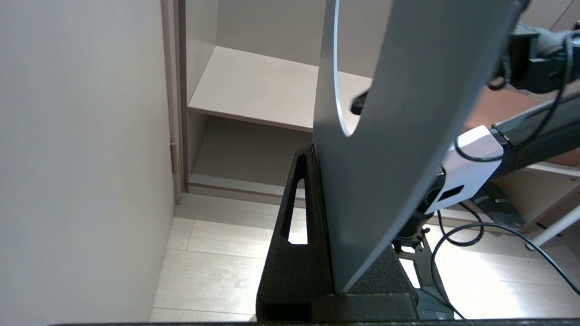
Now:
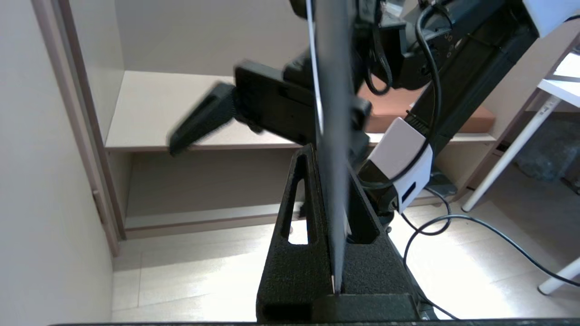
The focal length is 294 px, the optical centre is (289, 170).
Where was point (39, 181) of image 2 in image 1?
[137, 118]
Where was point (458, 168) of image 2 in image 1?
[531, 200]
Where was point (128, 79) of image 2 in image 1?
[216, 53]
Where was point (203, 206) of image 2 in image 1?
[258, 179]
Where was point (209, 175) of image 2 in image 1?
[269, 153]
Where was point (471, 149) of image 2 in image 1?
[553, 182]
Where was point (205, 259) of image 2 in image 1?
[249, 226]
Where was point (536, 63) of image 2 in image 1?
out of view
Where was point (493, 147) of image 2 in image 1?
[578, 185]
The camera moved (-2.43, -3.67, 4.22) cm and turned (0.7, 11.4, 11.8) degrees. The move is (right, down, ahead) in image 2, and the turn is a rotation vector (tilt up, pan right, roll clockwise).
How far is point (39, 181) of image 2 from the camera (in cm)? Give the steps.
Match in image 1: (137, 118)
Lens distortion: small
Without the rotation = (137, 118) rotated by (-0.7, -11.4, -11.8) degrees = (45, 158)
Parallax in y = 158 − 181 = -23 px
Pixels from centre = 158 − 170 = -12 px
Depth = (focal length × move down − pixels from centre × move ahead) / parallax = (294 × (-3.67) − (-12) × 4.22) / (-23) = (-1078.98 − (-50.64)) / (-23) = -1028.34 / (-23) = 44.7 cm
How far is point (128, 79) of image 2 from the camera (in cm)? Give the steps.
Match in image 1: (216, 53)
Lens distortion: small
Without the rotation = (216, 53) rotated by (-0.7, -11.4, -11.8) degrees = (126, 73)
Parallax in y = 73 − 79 = -6 px, too small to triangulate
Estimated depth ≈ 105.9 cm
